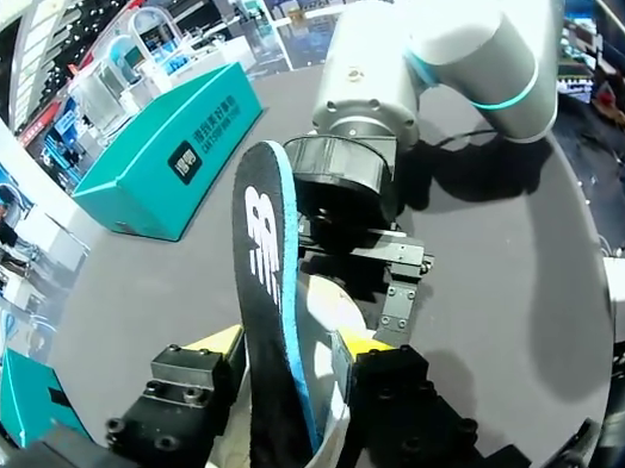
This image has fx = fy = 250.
more remote of the spot at (x=431, y=317) and the spot at (x=375, y=269) - The spot at (x=375, y=269)
estimated depth of the spot at (x=397, y=295) - 16 cm
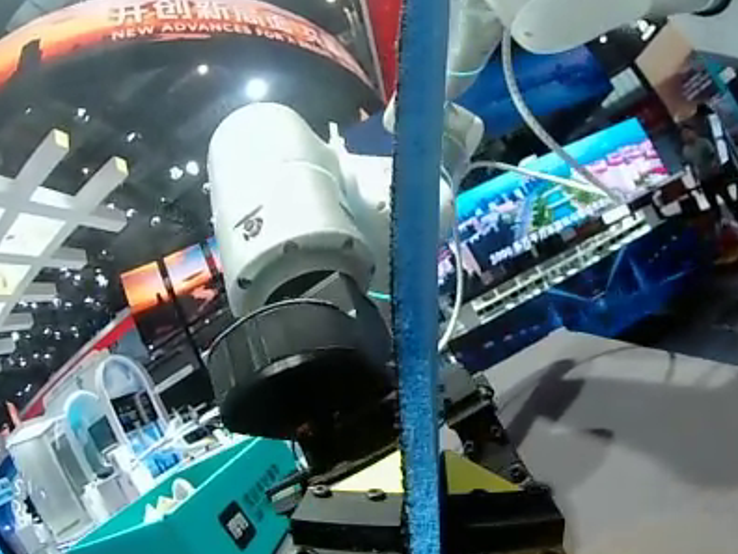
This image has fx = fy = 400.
more remote of the insole located at (x=420, y=196) and the spot at (x=187, y=422) - The spot at (x=187, y=422)
estimated depth of the spot at (x=636, y=297) - 216 cm
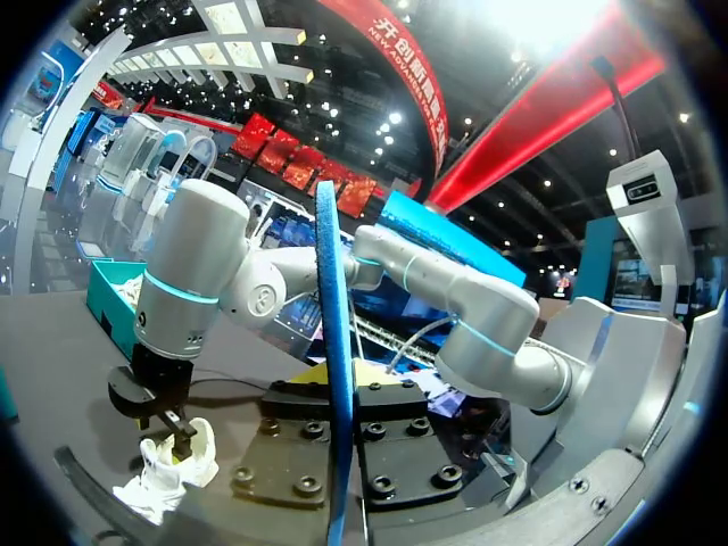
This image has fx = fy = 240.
more remote of the spot at (x=486, y=365) and the spot at (x=388, y=104) - The spot at (x=388, y=104)
estimated depth of the spot at (x=476, y=206) - 605 cm
